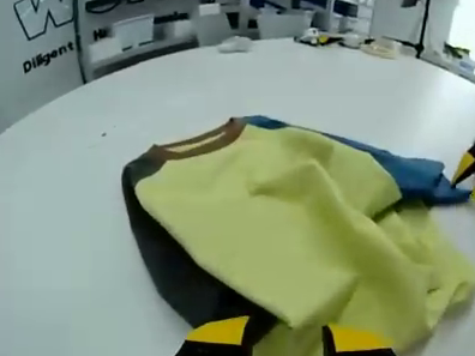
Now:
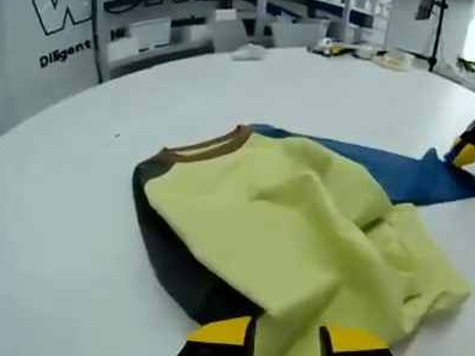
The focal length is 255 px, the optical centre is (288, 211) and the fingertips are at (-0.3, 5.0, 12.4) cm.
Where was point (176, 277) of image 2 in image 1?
[175, 281]
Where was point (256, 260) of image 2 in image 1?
[264, 262]
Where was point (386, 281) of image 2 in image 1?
[408, 274]
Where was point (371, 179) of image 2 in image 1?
[377, 165]
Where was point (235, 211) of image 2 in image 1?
[234, 208]
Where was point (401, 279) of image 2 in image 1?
[422, 272]
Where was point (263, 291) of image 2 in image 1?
[272, 295]
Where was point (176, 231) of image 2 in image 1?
[172, 234]
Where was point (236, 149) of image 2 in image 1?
[230, 142]
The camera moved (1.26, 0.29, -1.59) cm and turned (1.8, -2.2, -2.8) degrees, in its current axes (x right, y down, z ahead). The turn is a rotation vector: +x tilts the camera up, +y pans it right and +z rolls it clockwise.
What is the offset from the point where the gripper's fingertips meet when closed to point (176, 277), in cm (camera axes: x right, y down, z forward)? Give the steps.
Same point in image 1: (175, 281)
Lens distortion: too large to triangulate
Depth: about 17.2 cm
Right of the camera: about -8.2 cm
Down from the camera: about 4.9 cm
From the fingertips = (right, down, depth) - fingertips = (-8.2, 4.9, 17.2) - (-0.3, 5.0, 12.4) = (-7.9, -0.1, 4.8) cm
Would closing now pinch that exact spot? no
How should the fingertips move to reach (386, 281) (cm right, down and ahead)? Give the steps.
Same point in image 1: (408, 274)
Lens distortion: too large to triangulate
Depth: about 16.1 cm
Right of the camera: about 6.8 cm
Down from the camera: about 4.8 cm
From the fingertips = (right, down, depth) - fingertips = (6.8, 4.8, 16.1) - (-0.3, 5.0, 12.4) = (7.1, -0.2, 3.7) cm
Would closing now pinch that exact spot? no
